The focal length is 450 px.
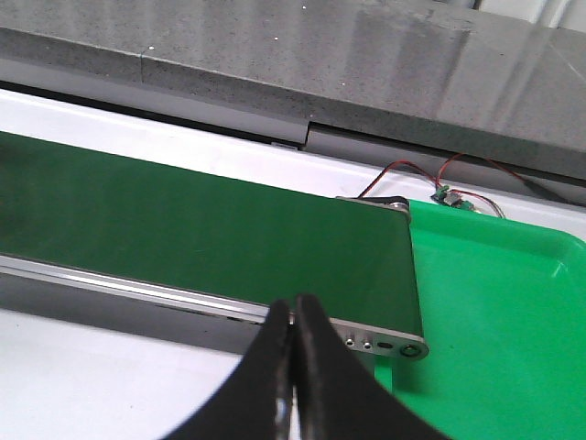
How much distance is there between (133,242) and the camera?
1.209 feet

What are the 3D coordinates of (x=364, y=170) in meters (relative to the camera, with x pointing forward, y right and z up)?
(0.628, 0.104, 0.055)

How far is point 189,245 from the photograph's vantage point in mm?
377

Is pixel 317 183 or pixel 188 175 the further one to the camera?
pixel 317 183

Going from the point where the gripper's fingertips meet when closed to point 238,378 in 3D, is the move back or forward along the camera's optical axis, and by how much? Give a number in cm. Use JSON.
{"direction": "back", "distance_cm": 4.0}

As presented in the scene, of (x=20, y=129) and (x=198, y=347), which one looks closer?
(x=198, y=347)

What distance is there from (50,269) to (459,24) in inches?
35.61

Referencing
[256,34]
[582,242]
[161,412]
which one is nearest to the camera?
[161,412]

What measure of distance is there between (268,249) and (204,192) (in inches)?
3.61

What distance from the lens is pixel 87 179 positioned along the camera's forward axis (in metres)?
0.417

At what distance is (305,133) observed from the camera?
624mm

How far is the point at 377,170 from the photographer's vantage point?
2.071 feet

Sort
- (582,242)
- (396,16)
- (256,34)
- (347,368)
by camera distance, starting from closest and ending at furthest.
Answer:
(347,368) → (582,242) → (256,34) → (396,16)

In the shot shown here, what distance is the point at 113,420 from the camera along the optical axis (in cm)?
32.9

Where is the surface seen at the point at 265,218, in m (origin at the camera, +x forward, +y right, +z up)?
(0.418, -0.023, -0.009)

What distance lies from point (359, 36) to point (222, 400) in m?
0.788

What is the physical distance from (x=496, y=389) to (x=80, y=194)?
1.315ft

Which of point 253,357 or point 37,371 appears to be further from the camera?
point 37,371

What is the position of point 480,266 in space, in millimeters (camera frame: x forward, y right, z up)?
(514, 216, -64)

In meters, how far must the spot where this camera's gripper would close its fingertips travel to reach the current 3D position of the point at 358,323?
0.240

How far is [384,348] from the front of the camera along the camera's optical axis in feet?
1.140

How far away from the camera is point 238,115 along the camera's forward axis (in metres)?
0.615

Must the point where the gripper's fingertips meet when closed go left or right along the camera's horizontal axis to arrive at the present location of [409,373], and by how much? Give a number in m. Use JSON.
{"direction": "right", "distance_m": 0.101}

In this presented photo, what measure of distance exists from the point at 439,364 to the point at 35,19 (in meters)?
0.644

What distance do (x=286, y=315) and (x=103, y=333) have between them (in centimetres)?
32.9

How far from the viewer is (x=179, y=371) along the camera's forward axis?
36.5cm

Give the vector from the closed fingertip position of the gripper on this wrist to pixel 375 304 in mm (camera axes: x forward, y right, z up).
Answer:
(245, 66, -44)
